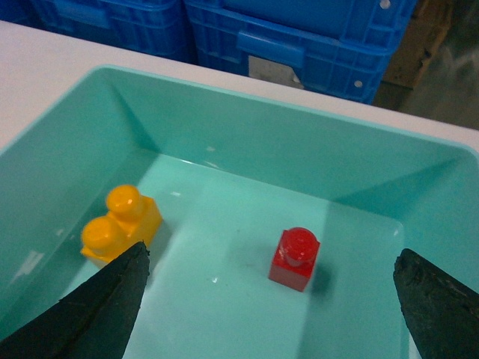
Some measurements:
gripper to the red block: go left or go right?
right
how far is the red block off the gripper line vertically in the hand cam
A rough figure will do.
83 millimeters down
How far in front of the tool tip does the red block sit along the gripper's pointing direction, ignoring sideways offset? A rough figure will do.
around 84 millimeters
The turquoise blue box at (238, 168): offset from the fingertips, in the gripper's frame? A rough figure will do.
17 millimeters left, 68 millimeters down, 204 millimeters forward
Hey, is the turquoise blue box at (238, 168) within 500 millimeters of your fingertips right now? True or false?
true
